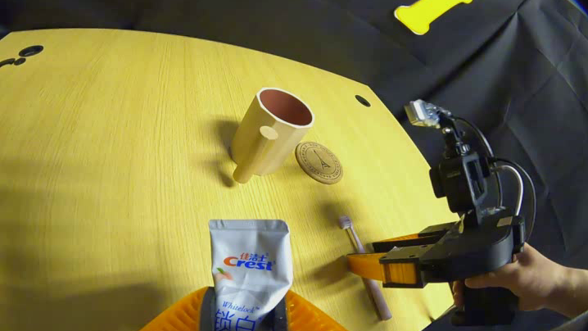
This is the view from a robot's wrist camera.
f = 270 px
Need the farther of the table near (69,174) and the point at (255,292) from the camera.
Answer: table near (69,174)
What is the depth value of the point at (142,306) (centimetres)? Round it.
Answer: 17
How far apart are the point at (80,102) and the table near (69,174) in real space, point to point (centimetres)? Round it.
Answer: 14
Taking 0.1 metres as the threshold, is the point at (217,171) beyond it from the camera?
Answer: yep
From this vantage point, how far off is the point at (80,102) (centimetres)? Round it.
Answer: 27
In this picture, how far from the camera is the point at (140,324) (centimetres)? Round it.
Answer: 16
